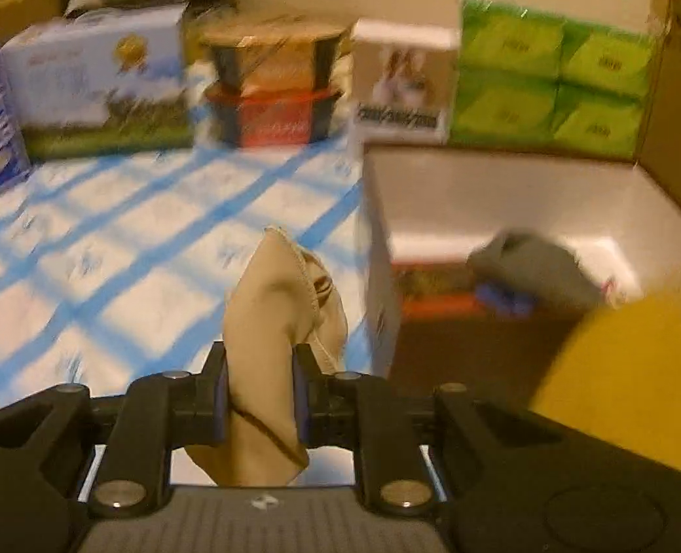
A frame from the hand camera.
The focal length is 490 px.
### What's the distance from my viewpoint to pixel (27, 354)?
Around 36.6 cm.

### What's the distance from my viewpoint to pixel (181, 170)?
Around 63.3 cm.

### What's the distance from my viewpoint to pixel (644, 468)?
Around 6.3 cm.

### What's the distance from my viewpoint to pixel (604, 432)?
Around 12.2 cm.

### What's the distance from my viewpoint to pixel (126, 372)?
Around 36.8 cm.

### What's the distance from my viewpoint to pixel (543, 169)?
Around 49.0 cm.

